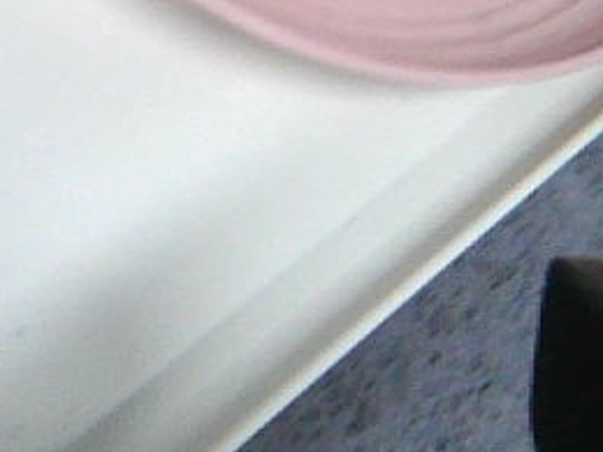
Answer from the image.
Checking: how far is the point at (550,423) from my camera right now? Tell me briefly. -> Maybe 123 mm.
How far off is the point at (339,432) from whoever took this picture? Tell me briefly. -> It's roughly 239 mm from the lens.
I'd like the distance from the camera to the point at (163,242). Tell me briefly. -> Depth: 227 mm.
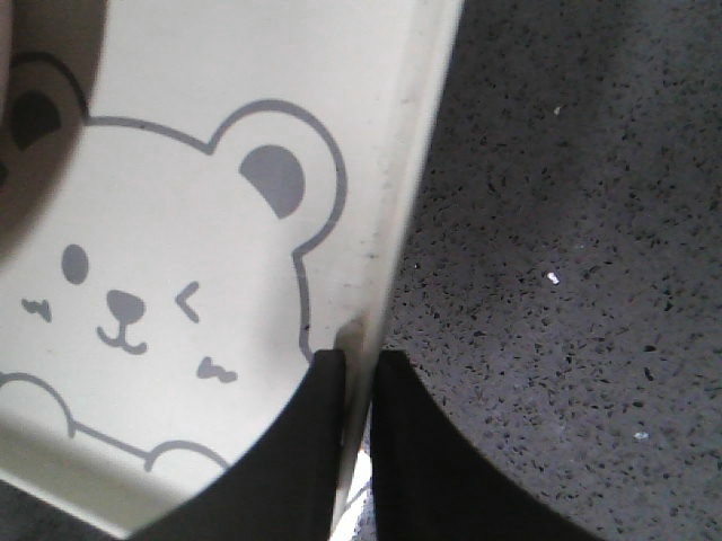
Checking: how far is the point at (668,469) from my camera right now? Tell me briefly. -> Maybe 198 mm.
How far off is the point at (520,349) from whoever took this picture? Tell me briefly. -> It's roughly 215 mm from the lens.
I'd like the distance from the camera to the point at (584,387). Tell me briefly. -> Depth: 207 mm.
